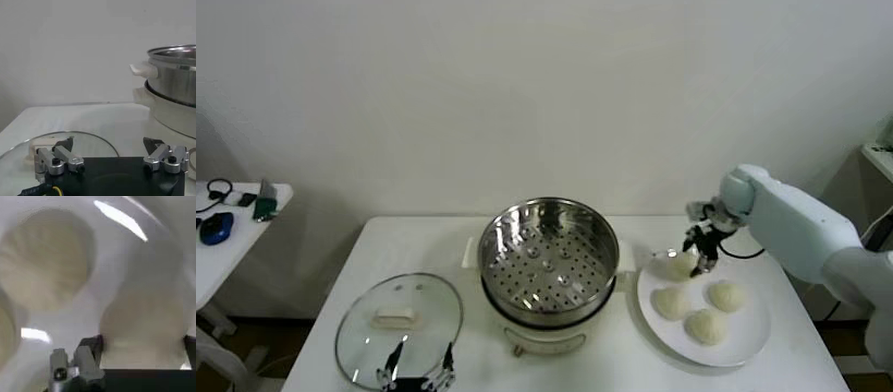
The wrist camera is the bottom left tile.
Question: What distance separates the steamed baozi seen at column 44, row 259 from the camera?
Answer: 27.6cm

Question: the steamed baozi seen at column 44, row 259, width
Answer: 9.0cm

